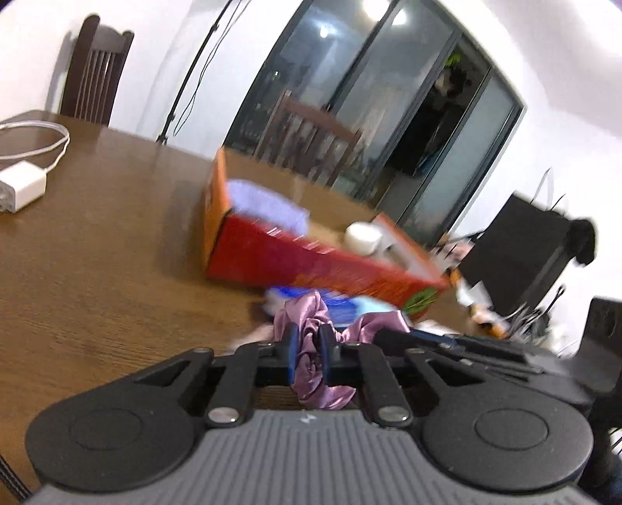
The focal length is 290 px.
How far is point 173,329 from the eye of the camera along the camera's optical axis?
195mm

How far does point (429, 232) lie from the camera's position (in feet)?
9.25

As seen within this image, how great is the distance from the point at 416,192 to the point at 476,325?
219.8cm

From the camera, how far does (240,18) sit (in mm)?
1268

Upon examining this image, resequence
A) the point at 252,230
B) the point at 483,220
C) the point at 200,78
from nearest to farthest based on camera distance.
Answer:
the point at 252,230 < the point at 200,78 < the point at 483,220

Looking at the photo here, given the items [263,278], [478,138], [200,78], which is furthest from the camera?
[478,138]

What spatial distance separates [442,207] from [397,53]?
1.55 m

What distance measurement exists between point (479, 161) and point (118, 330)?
3.09m

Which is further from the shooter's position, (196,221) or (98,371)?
(196,221)

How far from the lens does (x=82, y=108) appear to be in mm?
522

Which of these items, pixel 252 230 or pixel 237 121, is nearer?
pixel 252 230

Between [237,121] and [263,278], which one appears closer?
[263,278]

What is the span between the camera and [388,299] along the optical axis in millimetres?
361

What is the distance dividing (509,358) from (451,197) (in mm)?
2847

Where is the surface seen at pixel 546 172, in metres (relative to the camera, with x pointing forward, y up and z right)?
(2.137, 0.889, 2.430)

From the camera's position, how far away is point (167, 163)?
17.29 inches

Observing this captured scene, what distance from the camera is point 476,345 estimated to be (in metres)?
0.18

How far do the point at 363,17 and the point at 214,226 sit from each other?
2.17 m

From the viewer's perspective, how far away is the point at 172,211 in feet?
1.07

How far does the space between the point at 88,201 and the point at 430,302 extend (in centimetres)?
46.9

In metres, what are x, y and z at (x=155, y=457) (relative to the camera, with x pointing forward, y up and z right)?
(0.040, -0.038, -0.029)

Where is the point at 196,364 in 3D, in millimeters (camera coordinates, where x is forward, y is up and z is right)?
(83, -33, -36)

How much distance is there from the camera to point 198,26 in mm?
1223
